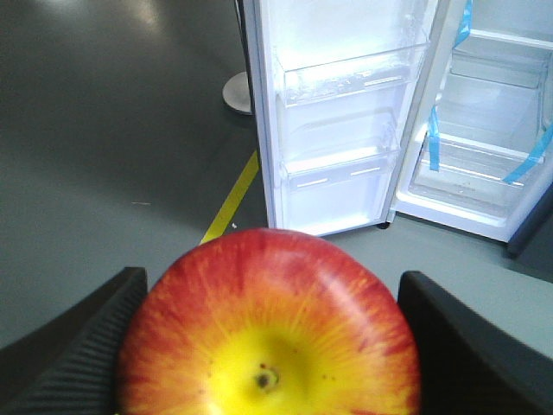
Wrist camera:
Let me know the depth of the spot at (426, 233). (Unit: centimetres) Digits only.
137.2
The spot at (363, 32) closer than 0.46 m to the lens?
nope
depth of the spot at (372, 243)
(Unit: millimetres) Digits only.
1364
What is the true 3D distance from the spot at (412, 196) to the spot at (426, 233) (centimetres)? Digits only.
13.0
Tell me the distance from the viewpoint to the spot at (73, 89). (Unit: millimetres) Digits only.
1959
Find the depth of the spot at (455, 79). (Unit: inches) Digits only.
53.5
